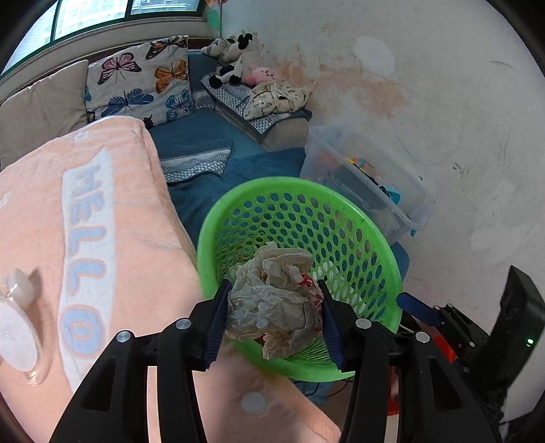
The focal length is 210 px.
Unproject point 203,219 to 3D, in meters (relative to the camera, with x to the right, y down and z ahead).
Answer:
(-0.201, -0.036, 0.593)

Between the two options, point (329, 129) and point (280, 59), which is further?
point (280, 59)

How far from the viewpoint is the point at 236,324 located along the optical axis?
0.09 meters

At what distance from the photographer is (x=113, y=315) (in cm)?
14.0

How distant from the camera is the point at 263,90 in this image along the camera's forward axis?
808mm

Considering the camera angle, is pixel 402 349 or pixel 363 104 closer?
pixel 402 349

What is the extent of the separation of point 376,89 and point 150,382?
38.22 inches

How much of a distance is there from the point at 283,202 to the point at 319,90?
0.79m

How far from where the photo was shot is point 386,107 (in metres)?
0.61

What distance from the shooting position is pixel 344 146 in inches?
29.94

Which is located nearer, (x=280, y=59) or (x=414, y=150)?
(x=414, y=150)

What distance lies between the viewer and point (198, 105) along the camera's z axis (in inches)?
40.47

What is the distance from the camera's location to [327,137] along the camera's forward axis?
2.156 feet

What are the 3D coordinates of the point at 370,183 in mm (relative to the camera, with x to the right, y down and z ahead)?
(253, -125, 484)

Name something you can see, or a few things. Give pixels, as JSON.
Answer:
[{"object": "plastic container", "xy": [17, 327]}]

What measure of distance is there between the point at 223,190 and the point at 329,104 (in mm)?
614

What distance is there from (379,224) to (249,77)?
0.93 meters

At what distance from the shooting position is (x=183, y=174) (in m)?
0.67
